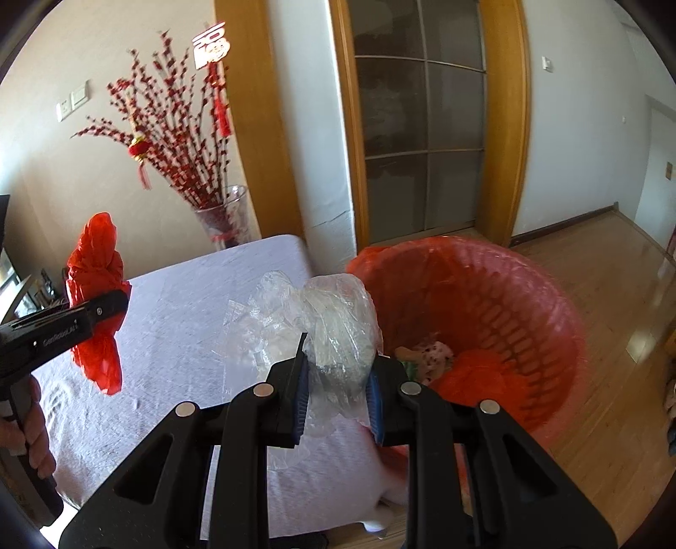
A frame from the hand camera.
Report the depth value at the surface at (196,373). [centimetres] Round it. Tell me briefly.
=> The distance from the camera to the surface at (196,373) is 22cm.
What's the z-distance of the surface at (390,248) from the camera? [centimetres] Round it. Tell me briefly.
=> The distance between the lens and the surface at (390,248) is 32cm.
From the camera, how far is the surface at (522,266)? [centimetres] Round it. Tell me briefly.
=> Relative to the camera, the surface at (522,266) sits at a depth of 28cm.
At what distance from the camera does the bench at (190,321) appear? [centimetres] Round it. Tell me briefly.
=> The bench at (190,321) lies at roughly 28cm from the camera.
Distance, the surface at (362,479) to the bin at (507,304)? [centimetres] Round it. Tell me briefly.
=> The bin at (507,304) lies at a distance from the surface at (362,479) of about 30cm.
